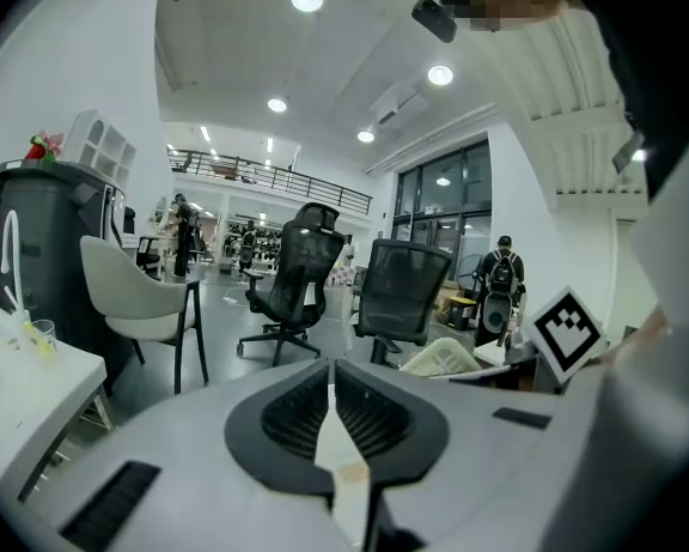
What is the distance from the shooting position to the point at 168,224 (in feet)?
8.360

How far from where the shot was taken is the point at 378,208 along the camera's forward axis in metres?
6.492

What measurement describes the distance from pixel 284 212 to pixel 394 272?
581.5cm

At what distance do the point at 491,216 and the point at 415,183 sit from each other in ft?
9.411

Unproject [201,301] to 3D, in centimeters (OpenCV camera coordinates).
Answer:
(-188.1, 34.6, 197.9)

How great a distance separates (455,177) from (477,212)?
53.77 inches

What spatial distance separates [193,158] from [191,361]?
22.381 feet

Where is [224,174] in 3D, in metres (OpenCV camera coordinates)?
(-3.953, -3.401, 4.780)

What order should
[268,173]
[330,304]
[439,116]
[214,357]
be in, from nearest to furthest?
[214,357], [330,304], [439,116], [268,173]

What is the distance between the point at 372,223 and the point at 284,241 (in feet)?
20.153

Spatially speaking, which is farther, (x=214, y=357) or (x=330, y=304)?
(x=330, y=304)

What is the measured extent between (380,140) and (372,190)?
1.937m

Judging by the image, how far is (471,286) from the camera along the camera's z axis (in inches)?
138.76

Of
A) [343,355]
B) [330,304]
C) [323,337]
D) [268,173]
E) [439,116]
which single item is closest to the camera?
[343,355]

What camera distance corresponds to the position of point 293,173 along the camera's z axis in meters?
5.600

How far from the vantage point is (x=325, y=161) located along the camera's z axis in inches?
237.08

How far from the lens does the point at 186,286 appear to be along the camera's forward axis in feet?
1.839

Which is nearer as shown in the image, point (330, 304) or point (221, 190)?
point (330, 304)

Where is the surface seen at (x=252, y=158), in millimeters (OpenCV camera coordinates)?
(-3356, -4398, 5523)

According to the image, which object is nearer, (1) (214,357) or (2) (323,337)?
(1) (214,357)

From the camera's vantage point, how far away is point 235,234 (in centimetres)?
511.5

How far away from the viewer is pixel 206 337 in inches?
49.94

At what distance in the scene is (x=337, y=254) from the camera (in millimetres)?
1325
